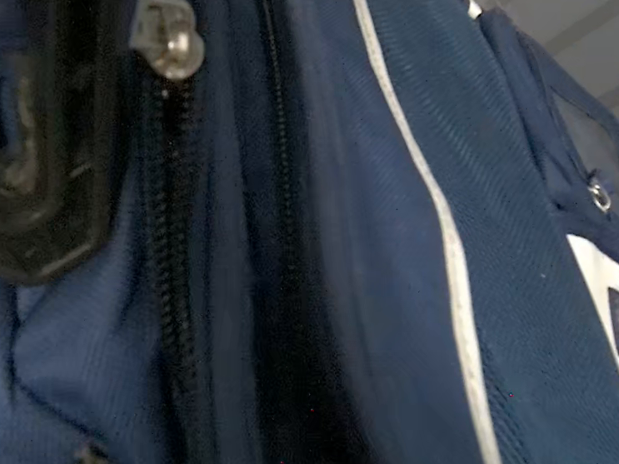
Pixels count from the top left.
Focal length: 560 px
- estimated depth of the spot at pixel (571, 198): 260 mm
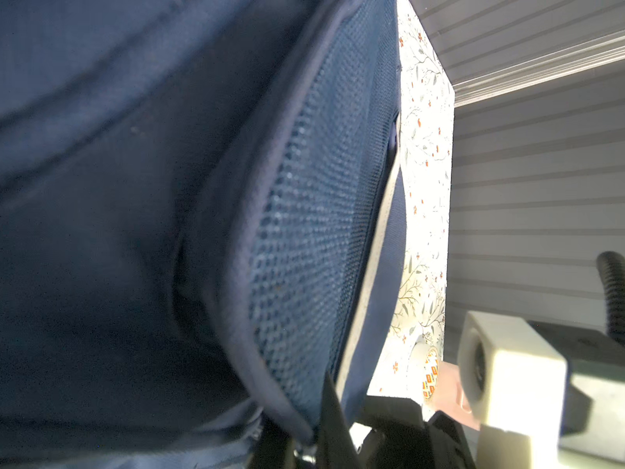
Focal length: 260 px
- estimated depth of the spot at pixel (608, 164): 524 mm
